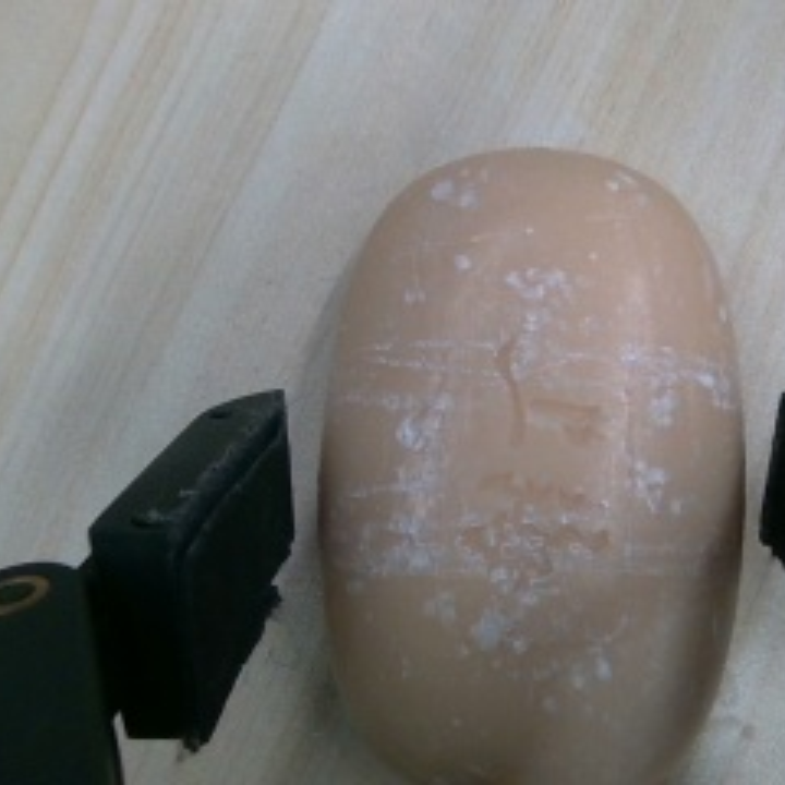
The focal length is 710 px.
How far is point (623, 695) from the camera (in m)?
0.087
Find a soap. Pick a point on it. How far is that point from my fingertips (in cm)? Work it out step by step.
Where the fingertips would meet: pixel (528, 440), depth ≈ 11.4 cm
Soap: pixel (531, 459), depth ≈ 8.9 cm
Forward = object depth - fingertip depth = 8.9 - 11.4 = -2.5 cm
Right of the fingertips ≈ -0.2 cm
Down from the fingertips ≈ 0.1 cm
Total distance = sqrt(forward^2 + right^2 + down^2) = sqrt((-2.5)^2 + (-0.2)^2 + 0.1^2) = 2.5 cm
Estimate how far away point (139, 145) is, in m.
0.124
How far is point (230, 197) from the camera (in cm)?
12.2
